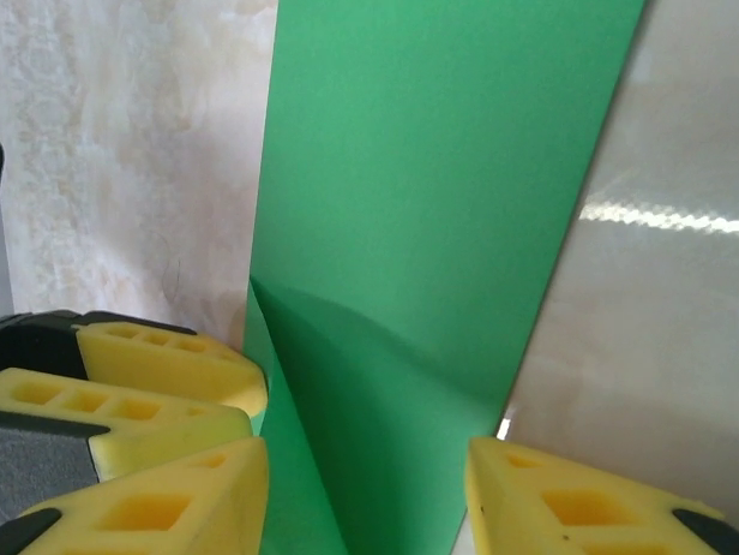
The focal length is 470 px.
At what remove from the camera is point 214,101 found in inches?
6.26

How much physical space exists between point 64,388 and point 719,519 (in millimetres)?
134

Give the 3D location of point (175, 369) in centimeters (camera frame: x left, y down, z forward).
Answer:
(5.9, 2.8, 14.3)

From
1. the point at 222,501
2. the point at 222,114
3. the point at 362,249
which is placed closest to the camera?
the point at 222,501

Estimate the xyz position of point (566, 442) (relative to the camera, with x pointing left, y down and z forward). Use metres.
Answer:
(-0.036, 0.031, 0.087)

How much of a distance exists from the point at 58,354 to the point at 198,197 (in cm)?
7.1

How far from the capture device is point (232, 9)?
0.474ft

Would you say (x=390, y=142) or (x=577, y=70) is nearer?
(x=577, y=70)

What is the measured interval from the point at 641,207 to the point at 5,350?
0.17 metres

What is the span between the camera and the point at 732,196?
2.58 inches

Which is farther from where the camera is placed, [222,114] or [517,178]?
[222,114]

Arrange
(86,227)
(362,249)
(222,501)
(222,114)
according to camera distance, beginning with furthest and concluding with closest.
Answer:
(86,227) → (222,114) → (362,249) → (222,501)

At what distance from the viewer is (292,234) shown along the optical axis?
13.7 centimetres

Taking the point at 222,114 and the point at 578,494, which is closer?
the point at 578,494

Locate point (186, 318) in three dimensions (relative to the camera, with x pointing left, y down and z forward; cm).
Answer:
(7.7, 1.7, 19.8)

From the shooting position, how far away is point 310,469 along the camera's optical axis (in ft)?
0.47

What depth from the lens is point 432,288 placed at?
104 millimetres

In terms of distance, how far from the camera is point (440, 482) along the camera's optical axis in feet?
0.36

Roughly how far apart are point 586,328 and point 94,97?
26.5 cm

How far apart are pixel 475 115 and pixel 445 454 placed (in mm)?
73

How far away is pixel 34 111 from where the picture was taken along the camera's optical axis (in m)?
0.34

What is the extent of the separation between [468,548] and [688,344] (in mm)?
67

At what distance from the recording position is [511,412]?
0.09 metres
